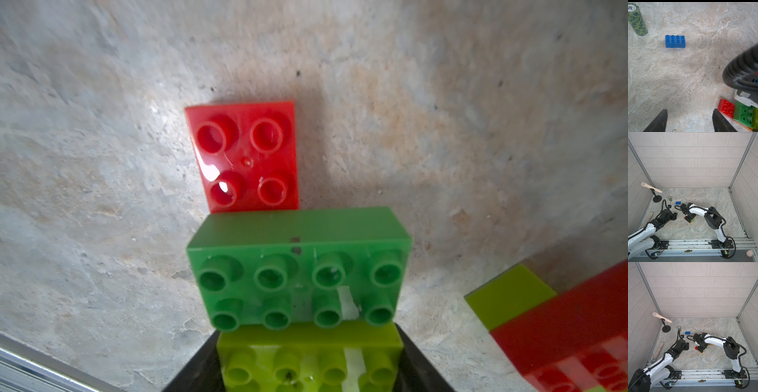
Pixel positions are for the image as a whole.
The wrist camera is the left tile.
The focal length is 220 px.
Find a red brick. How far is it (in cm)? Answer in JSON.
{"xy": [244, 156], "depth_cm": 7.1}
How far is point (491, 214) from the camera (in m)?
0.10
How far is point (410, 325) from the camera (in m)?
0.14
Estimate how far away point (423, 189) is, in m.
0.10
